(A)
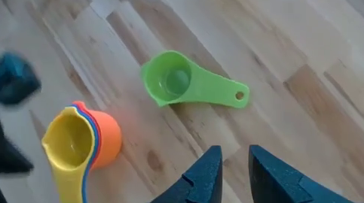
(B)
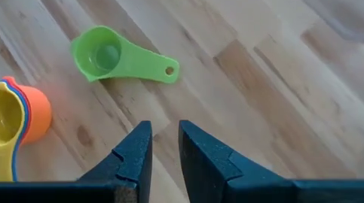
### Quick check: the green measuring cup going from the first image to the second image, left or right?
Left

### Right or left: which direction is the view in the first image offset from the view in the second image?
Left

